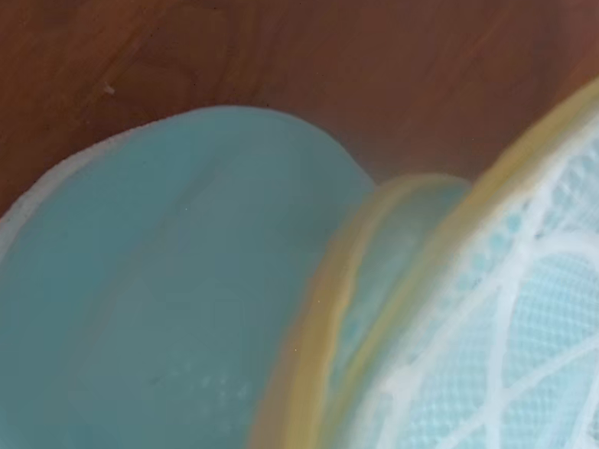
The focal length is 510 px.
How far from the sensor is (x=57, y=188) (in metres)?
0.14

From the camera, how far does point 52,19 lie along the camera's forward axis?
0.440 ft

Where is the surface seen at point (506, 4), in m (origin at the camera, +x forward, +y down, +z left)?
(0.232, -0.085, -0.086)

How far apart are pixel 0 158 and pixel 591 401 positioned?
0.18 m

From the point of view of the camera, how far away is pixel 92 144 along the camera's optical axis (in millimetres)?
149

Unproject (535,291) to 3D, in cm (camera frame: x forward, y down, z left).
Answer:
(11.5, 1.5, -5.2)

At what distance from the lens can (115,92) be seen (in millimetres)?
148

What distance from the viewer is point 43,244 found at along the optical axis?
0.431 feet

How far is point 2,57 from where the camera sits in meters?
0.13

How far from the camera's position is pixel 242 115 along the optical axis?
0.17 metres

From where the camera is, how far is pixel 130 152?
0.477 feet

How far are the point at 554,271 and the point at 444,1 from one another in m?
0.13

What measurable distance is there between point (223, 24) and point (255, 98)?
0.078 feet

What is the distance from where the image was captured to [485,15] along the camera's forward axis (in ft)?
0.75

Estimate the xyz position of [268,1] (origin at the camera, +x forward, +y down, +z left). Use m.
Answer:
(0.168, -0.063, 0.010)

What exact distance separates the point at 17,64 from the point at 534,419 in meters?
0.16
